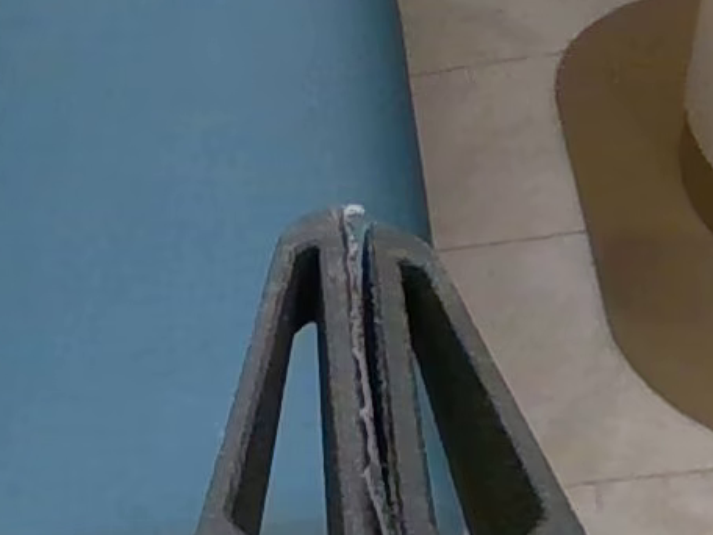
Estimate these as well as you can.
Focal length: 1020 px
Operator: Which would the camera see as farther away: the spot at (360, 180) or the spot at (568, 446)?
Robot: the spot at (568, 446)
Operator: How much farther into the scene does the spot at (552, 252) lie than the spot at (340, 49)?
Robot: about 44.9 cm
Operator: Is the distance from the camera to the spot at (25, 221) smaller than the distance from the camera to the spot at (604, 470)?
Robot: yes
